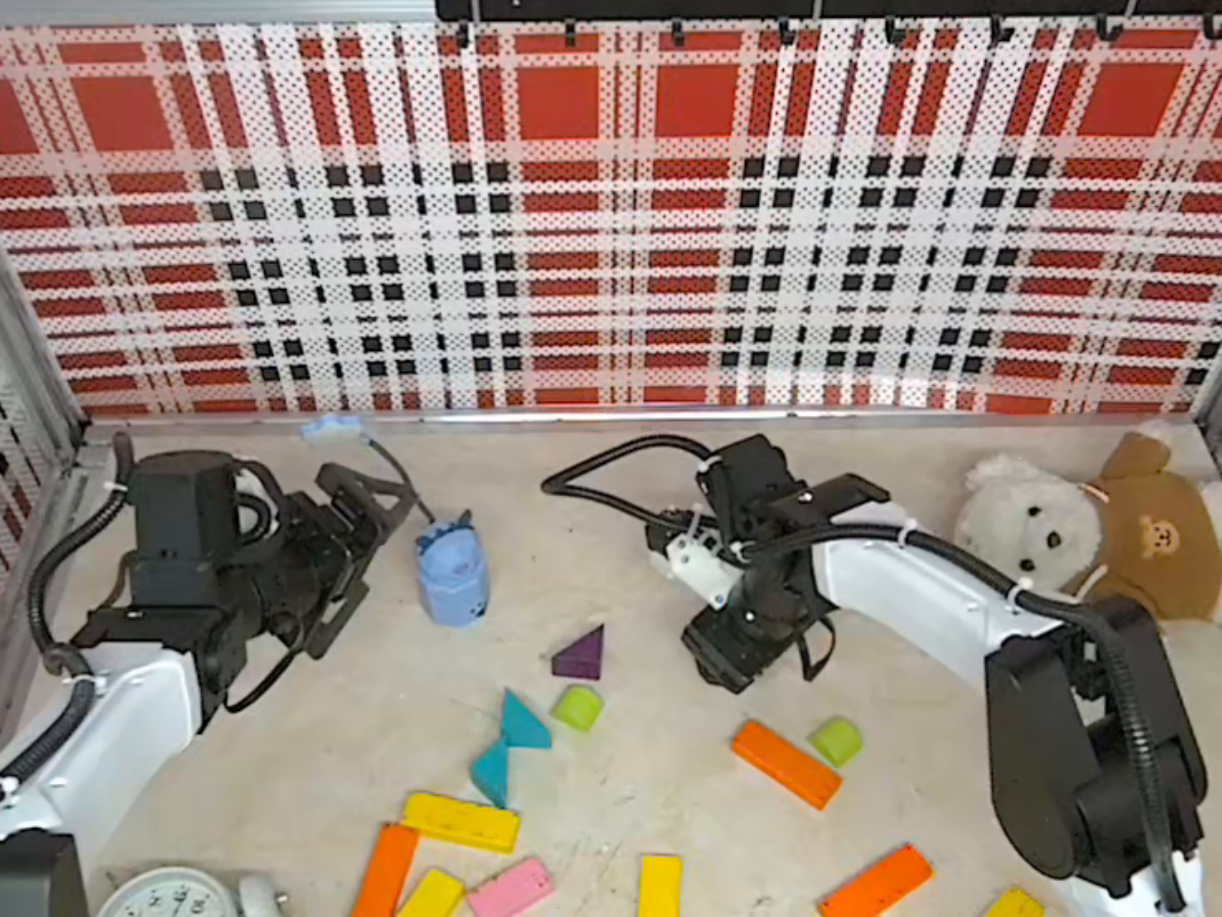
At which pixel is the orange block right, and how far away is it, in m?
(858, 901), 0.908 m
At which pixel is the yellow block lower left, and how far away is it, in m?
(435, 899), 0.909 m
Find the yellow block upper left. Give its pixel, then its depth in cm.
(483, 828), 94.2 cm
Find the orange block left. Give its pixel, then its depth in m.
(392, 858), 0.935 m
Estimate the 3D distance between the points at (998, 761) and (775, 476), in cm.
30.0
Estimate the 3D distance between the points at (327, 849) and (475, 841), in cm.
11.5
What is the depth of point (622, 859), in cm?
94.0
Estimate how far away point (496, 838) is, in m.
0.94
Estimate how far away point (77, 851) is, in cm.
48.0
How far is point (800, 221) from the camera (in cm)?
111.7
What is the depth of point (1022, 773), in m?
0.62
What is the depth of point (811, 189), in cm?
108.8
